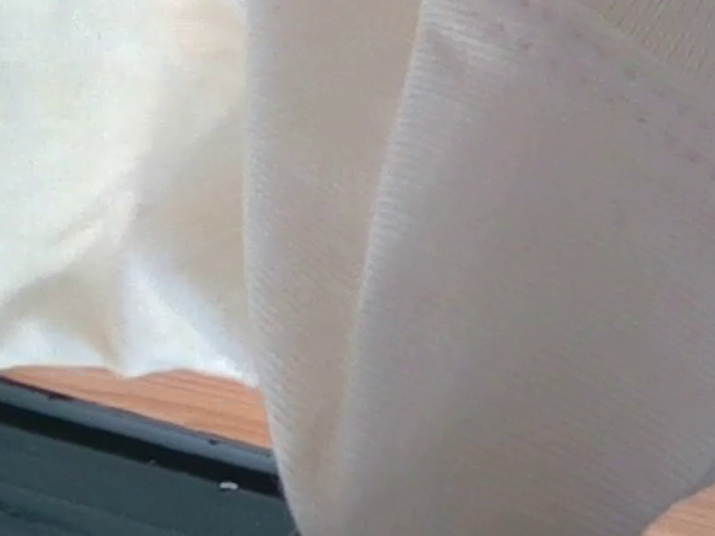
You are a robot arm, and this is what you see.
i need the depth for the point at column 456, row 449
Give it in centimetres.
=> 10
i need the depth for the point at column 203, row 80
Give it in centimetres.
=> 31
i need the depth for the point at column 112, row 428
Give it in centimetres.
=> 44
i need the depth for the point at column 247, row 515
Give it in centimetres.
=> 45
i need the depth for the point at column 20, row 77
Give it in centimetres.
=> 33
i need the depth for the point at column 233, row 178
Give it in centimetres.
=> 33
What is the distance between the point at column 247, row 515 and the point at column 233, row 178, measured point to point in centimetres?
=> 17
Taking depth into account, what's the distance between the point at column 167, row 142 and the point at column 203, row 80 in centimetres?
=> 3
